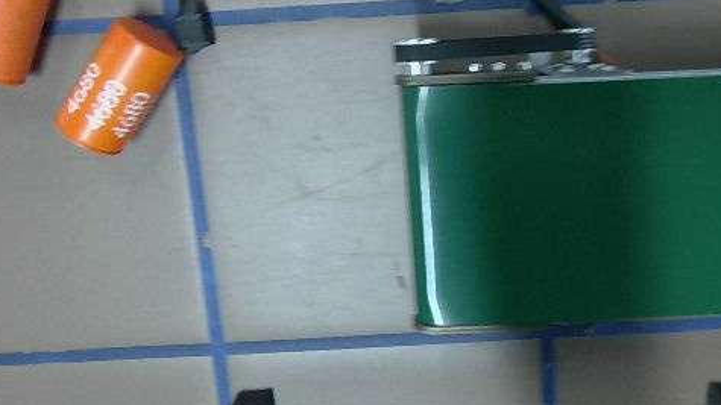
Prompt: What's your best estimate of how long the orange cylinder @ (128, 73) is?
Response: ~8.6cm

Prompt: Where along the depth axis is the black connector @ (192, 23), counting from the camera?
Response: ~44.7cm

